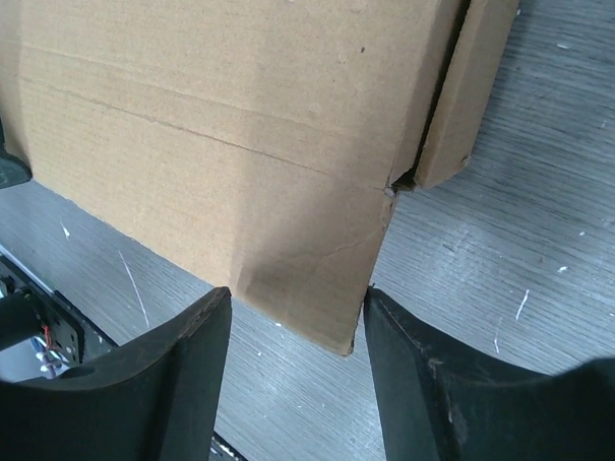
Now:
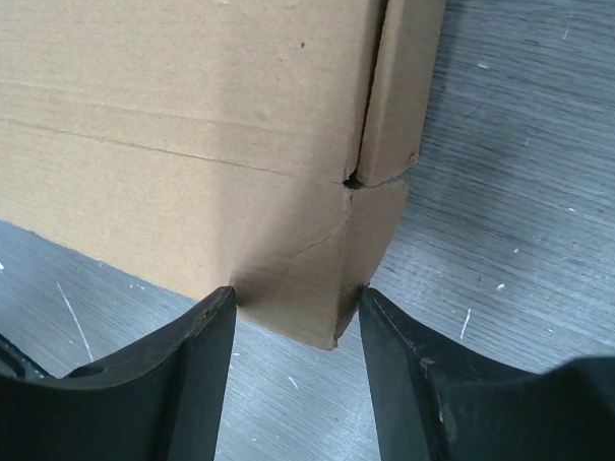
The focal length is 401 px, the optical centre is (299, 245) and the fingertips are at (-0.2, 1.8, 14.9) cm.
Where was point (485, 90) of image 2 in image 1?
[562, 71]
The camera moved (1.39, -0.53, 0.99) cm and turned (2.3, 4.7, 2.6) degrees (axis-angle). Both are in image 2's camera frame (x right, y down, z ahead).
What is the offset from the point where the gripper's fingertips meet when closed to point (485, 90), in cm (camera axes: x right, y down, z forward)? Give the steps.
Same point in image 1: (562, 71)
Lens distortion: small, but there's too little parallax to triangulate reliably
Estimated depth ≈ 15.4 cm
Right of the camera = (x − centre x) × depth / focal length = (485 − 299) × 15.4 / 401 = 7.1 cm
Down from the camera = (y − centre y) × depth / focal length = (90 − 245) × 15.4 / 401 = -6.0 cm
Offset = (right, down, depth) − fingertips = (7.1, -6.0, 15.4) − (-0.2, 1.8, 14.9) = (7.3, -7.8, 0.5) cm
Would closing now pinch that exact spot? no
